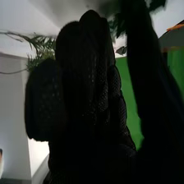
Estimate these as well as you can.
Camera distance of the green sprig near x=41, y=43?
Approximately 0.13 m
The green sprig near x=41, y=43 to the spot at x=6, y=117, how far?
Approximately 3.41 m
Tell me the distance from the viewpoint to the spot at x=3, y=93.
Approximately 2.52 m
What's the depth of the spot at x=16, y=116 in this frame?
Approximately 2.56 m
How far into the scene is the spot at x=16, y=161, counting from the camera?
Approximately 2.63 m
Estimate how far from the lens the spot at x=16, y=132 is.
Approximately 2.58 m
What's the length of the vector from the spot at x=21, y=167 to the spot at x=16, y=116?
Approximately 0.84 m
